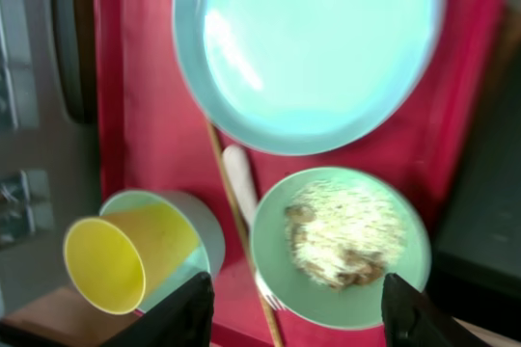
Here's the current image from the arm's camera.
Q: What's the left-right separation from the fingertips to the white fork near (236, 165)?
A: left 51 millimeters
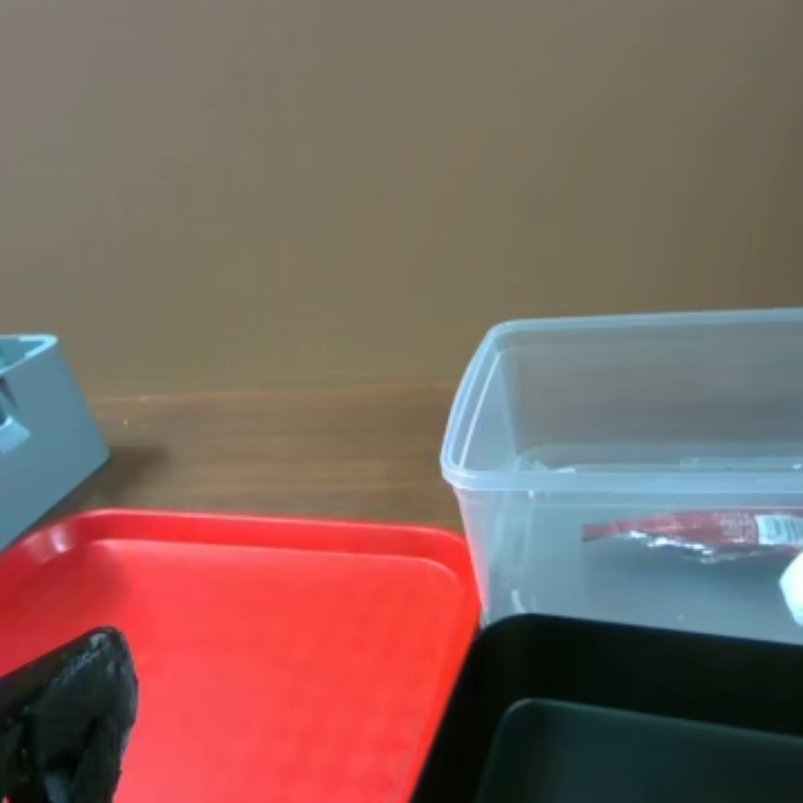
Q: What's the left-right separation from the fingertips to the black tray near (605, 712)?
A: right 51 millimeters
